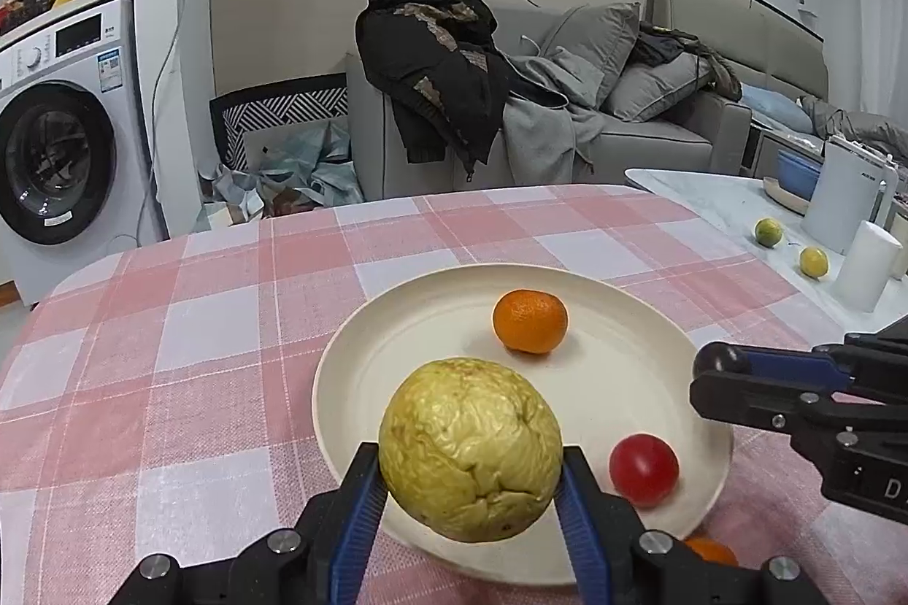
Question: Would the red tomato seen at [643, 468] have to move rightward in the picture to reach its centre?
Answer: no

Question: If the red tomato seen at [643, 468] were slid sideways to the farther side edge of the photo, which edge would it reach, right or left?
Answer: left

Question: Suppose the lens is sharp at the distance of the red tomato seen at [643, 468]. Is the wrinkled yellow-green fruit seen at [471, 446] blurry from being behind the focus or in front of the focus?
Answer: in front of the focus

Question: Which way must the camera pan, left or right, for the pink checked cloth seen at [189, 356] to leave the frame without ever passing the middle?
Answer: right

